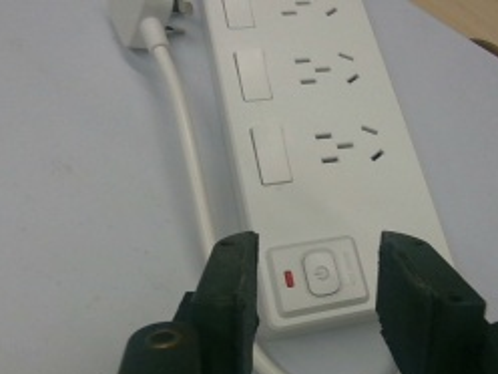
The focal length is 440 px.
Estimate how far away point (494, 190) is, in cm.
23.6
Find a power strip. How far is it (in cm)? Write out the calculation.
Position in the image: (326, 165)
Endpoints: (236, 170), (410, 139)
Span in pixels = sqrt((410 - 236)^2 + (170 - 139)^2) = 177 px
Actual span ≈ 8.5 cm
Depth = focal length * actual span / span in pixels = 440 * 8.5 / 177 = 21.1 cm
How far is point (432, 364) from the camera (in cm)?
7.7
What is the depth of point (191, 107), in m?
0.227
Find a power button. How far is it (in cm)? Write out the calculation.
Position in the image: (320, 266)
Endpoints: (315, 250), (326, 295)
Span in pixels = sqrt((326 - 315)^2 + (295 - 250)^2) = 46 px
Actual span ≈ 1.9 cm
Depth = focal length * actual span / span in pixels = 440 * 1.9 / 46 = 18.2 cm
